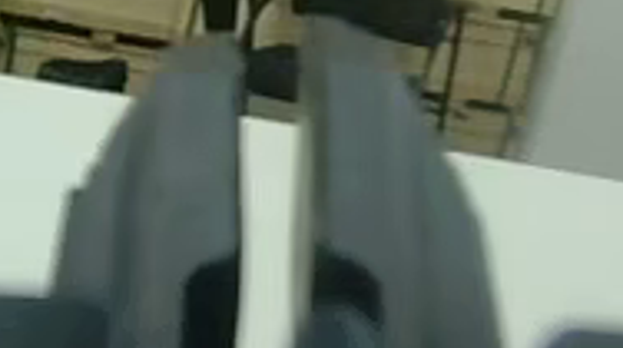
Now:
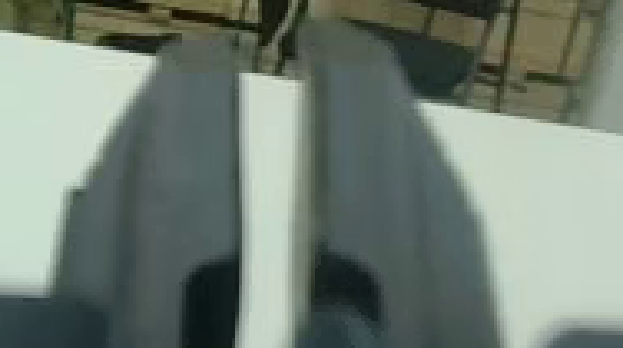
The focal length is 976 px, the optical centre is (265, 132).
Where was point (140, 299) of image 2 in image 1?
on the gripper
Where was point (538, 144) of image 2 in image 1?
[491, 178]
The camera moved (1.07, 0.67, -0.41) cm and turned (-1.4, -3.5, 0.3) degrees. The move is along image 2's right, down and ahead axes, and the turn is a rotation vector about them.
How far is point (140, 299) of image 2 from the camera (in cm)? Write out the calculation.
Same point in image 1: it moves with the camera, so can't triangulate
Depth ≈ 7.2 cm
